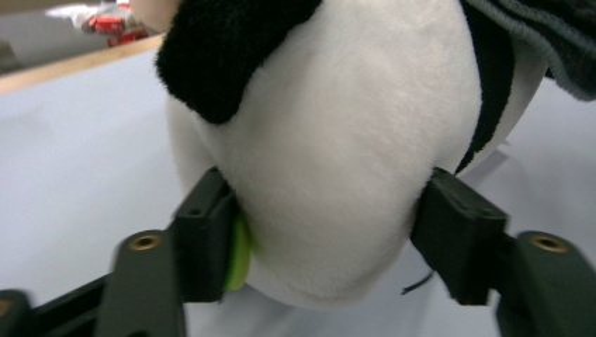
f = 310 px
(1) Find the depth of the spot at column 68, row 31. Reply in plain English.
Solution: Looks like 1.714 metres.
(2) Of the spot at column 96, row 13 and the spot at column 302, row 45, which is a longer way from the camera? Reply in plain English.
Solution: The spot at column 96, row 13 is the more distant one.
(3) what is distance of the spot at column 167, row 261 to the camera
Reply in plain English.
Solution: The camera is 0.062 metres from the spot at column 167, row 261.
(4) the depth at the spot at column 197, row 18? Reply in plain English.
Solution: 0.073 metres or so.
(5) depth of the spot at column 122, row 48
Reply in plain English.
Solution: About 0.357 metres.
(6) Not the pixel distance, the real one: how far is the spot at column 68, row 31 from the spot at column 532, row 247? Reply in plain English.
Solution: Around 2.277 metres, point to point.
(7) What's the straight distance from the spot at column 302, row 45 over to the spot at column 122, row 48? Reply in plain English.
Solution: I get 0.357 metres.
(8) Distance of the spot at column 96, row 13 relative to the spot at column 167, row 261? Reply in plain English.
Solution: roughly 2.273 metres
